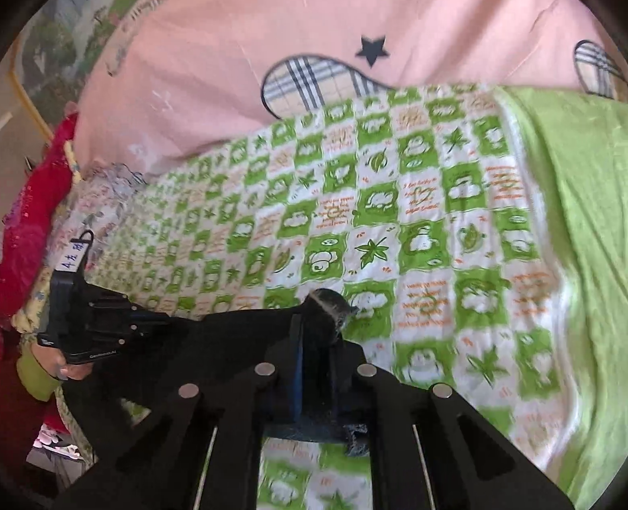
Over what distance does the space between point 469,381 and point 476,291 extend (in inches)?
2.34

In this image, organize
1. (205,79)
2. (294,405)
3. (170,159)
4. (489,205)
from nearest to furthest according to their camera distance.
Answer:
1. (294,405)
2. (489,205)
3. (205,79)
4. (170,159)

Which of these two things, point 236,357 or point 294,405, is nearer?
point 294,405

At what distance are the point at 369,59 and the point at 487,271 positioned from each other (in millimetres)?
283

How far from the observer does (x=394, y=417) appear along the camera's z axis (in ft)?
0.178

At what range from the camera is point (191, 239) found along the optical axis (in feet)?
1.114

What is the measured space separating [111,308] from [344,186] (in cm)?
31.1

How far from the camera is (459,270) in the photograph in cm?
15.1

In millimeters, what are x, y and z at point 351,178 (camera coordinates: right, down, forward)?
(37, -76, 235)

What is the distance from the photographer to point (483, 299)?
0.434ft

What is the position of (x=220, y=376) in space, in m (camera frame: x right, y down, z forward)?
(-0.069, 0.090, 0.159)

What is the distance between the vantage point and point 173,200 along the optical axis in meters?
0.400

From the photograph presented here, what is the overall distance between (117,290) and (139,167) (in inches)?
11.70

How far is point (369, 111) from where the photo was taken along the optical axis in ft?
0.808

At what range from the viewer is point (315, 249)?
0.716 ft

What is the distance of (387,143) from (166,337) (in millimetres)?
321

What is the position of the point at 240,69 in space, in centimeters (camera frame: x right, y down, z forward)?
(-10.7, -27.2, 27.5)

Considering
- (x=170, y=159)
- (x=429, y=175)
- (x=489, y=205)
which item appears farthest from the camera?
(x=170, y=159)

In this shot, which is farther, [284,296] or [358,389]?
[284,296]

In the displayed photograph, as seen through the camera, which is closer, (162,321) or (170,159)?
(162,321)

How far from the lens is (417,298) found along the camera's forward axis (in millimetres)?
156

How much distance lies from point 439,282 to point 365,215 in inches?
3.54

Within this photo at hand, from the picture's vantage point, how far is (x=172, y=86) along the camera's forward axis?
0.967 ft
